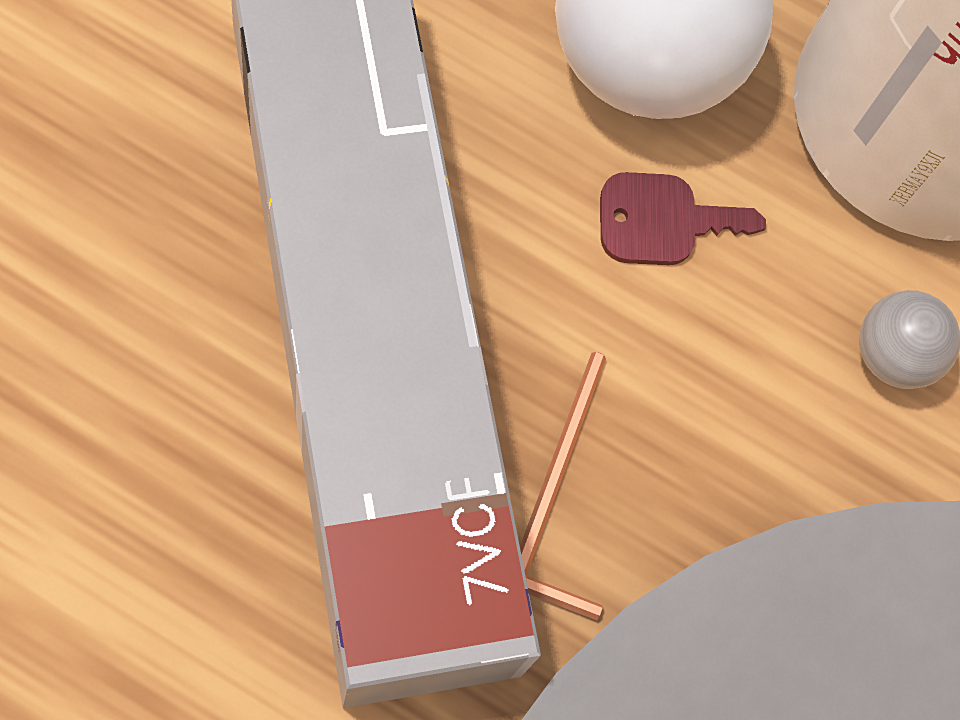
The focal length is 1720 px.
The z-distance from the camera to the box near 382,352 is 40.4 cm.
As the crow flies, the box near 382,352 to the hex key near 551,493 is 6.1 cm.
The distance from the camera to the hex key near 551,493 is 43.3 cm.
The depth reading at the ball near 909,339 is 43.4 cm.
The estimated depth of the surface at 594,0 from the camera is 43.1 cm.
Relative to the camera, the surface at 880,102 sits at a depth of 42.2 cm.
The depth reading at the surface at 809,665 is 41.9 cm.
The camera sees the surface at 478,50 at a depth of 47.4 cm.
